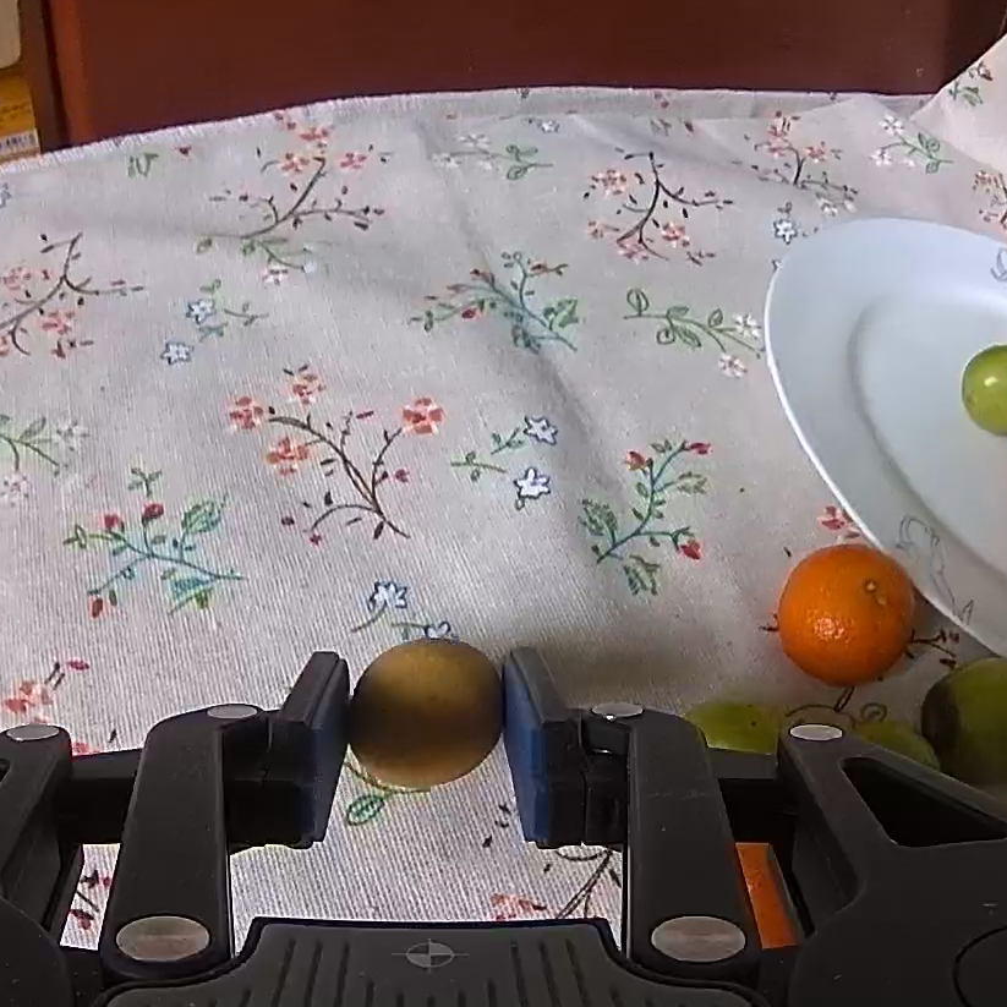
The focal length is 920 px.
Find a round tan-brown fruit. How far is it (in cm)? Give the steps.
Pixel: (427, 709)
Edge pixels: (425, 640), (425, 787)
Apparent size = 787 - 640 = 147 px
Real size: about 2.4 cm
Distance = focal length * real size / apparent size = 920 * 2.4 / 147 = 15.0 cm
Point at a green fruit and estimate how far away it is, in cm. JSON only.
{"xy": [991, 720], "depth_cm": 16.6}
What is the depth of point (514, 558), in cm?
21.0
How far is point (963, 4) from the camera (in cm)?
34.8
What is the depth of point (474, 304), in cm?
26.8
